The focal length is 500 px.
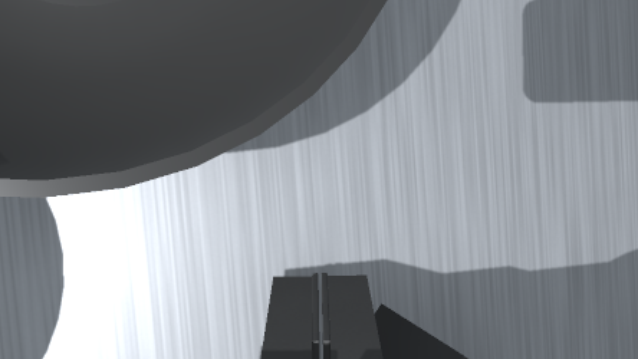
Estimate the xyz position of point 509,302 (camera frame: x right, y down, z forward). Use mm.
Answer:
(61, 39, 161)

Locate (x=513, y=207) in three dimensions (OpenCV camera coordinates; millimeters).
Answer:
(62, 9, 162)

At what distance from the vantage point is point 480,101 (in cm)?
15.8

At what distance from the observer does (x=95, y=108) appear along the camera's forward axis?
0.371 ft

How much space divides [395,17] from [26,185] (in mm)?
109

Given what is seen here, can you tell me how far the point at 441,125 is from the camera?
0.155 m

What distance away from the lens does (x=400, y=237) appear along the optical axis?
0.151m

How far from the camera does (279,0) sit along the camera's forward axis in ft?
0.407

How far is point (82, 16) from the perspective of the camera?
0.124 meters

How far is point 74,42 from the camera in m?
0.123

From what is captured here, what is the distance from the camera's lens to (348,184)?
147 mm

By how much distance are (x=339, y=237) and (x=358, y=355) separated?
4.7cm

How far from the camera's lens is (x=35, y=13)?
12.1cm

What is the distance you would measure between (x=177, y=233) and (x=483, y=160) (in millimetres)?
95

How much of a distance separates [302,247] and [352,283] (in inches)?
0.77

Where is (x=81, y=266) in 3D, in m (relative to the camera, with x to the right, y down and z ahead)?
(-0.061, 0.022, 0.128)
